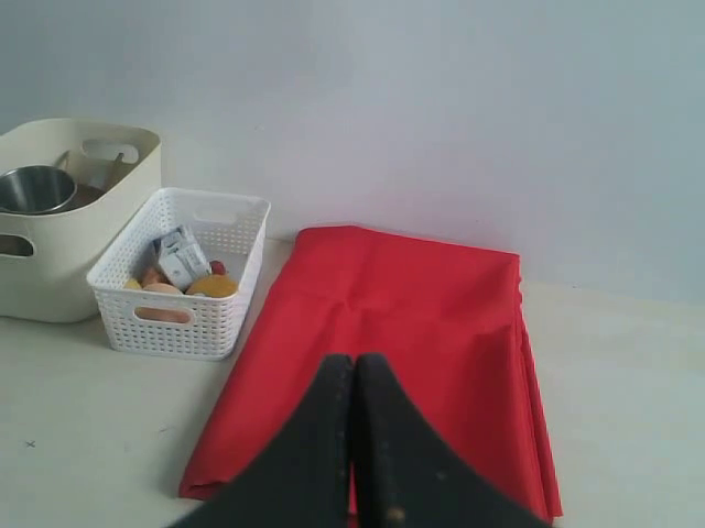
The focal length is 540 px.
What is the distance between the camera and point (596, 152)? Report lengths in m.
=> It's about 0.629 m away.
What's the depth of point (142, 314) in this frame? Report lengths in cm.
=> Maybe 53.5 cm.
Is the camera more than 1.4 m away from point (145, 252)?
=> no
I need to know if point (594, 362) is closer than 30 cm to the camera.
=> no
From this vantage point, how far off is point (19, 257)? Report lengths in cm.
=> Estimated at 53.6 cm.
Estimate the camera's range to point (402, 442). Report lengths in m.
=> 0.081 m or so.
